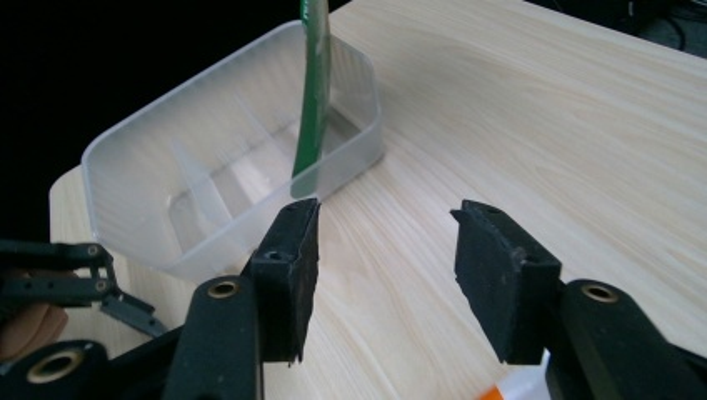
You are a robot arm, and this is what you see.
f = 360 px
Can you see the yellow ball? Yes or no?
no

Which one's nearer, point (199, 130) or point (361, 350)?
point (361, 350)

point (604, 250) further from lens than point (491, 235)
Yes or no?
yes

